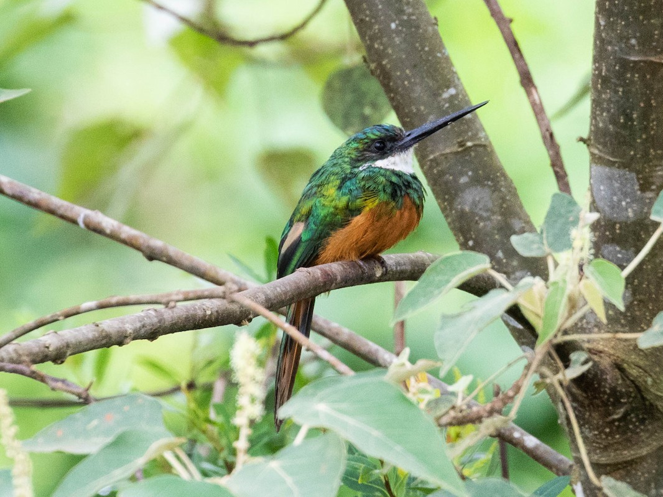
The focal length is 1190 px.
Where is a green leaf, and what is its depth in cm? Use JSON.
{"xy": [97, 425], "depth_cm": 61.9}
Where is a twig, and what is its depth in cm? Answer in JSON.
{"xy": [292, 332], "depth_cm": 61.5}
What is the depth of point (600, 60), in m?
0.834
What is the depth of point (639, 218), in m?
0.859
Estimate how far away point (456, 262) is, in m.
0.666
